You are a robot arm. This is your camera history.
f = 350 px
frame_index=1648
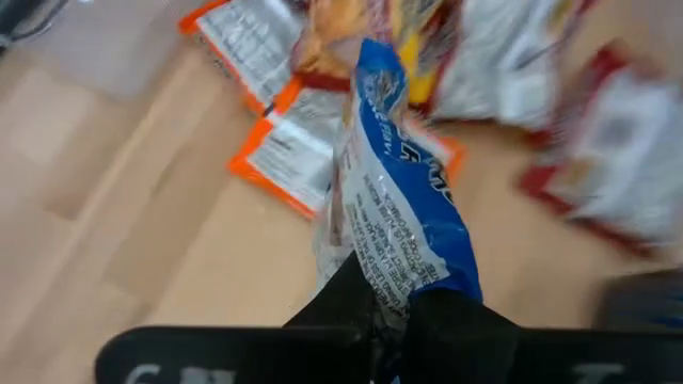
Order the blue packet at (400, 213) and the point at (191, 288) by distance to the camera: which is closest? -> blue packet at (400, 213)
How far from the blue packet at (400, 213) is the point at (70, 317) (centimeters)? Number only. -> 28.9
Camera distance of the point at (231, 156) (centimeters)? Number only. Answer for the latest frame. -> 28.4
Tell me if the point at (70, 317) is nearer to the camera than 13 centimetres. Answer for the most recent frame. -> no
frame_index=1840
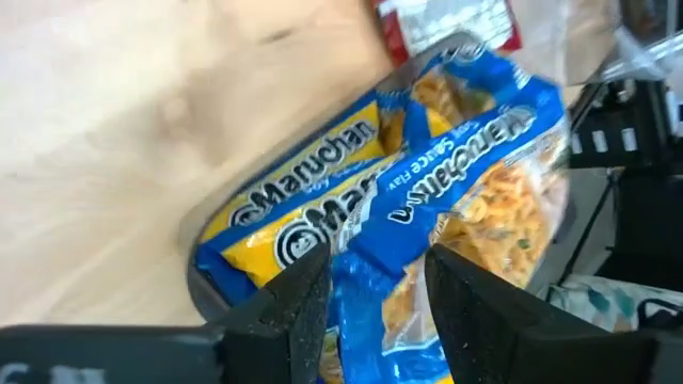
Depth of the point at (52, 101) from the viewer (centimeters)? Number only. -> 15.3
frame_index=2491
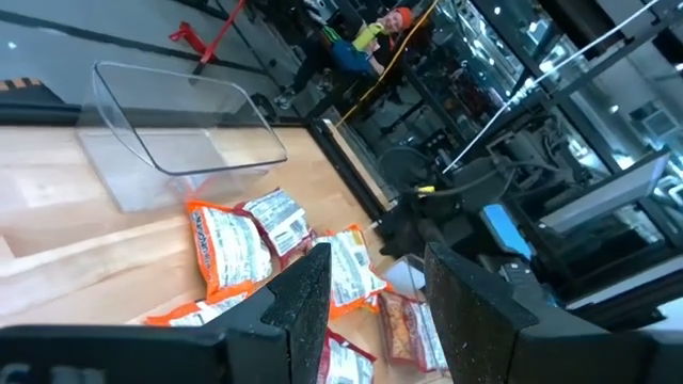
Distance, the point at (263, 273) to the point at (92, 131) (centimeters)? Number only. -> 25.5
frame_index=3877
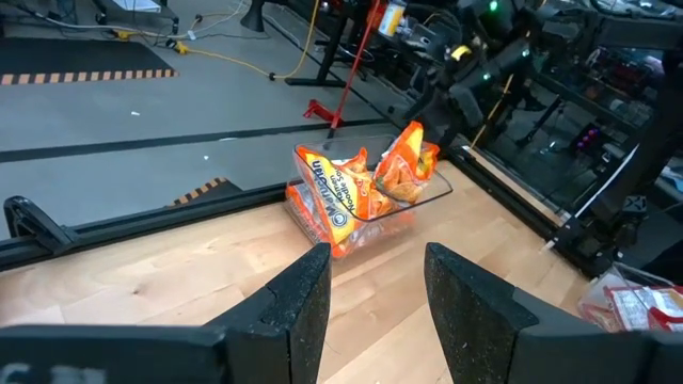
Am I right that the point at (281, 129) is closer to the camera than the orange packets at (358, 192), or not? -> no
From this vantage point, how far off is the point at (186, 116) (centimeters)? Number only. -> 195.2
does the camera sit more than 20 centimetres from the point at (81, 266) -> yes
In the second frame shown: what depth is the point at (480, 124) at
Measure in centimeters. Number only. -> 14.4
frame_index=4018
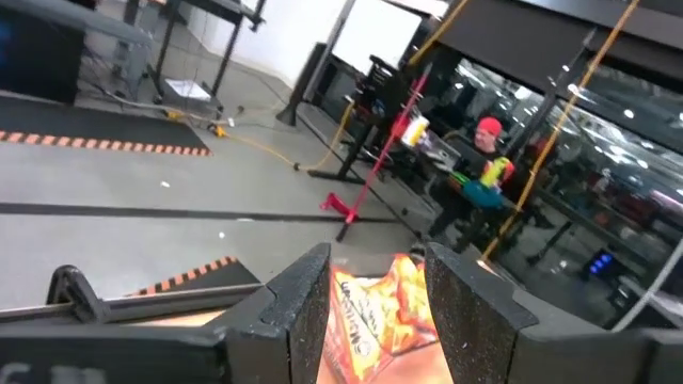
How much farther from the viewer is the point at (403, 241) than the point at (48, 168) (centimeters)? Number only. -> 121.5
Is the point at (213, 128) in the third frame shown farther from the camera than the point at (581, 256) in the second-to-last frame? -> no
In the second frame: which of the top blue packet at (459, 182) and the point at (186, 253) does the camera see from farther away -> point at (186, 253)
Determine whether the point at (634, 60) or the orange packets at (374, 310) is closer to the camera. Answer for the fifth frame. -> orange packets at (374, 310)
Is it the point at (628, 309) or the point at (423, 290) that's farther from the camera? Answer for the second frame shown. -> point at (628, 309)
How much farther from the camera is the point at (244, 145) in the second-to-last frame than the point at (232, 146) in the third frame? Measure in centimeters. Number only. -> 138.6
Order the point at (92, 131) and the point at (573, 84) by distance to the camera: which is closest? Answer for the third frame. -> point at (92, 131)
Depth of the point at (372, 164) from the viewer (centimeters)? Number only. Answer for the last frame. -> 360.6
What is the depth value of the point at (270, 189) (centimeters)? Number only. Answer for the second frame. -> 17.1
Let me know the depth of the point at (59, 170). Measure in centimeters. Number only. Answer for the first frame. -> 28.0
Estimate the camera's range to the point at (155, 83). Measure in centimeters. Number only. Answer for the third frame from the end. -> 43.1
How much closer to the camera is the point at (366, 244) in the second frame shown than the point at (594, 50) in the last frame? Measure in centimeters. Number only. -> 247.0
